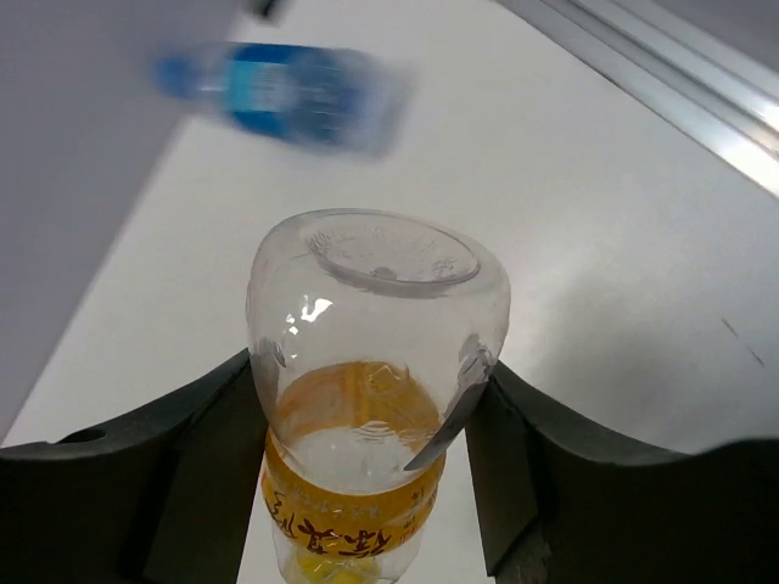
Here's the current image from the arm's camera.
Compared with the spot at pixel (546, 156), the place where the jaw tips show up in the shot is lower.
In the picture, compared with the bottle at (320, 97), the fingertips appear lower.
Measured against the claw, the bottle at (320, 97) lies left.
